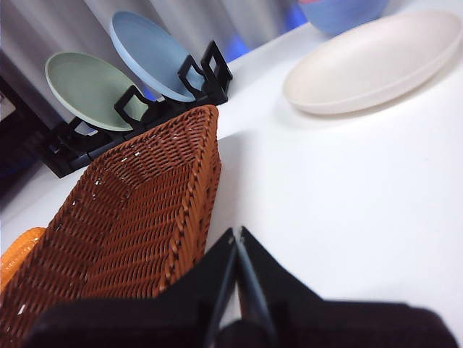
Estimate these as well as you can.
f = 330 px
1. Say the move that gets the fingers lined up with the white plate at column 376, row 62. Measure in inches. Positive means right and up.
[7, 2]
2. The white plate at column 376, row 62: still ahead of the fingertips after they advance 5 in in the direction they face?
Yes.
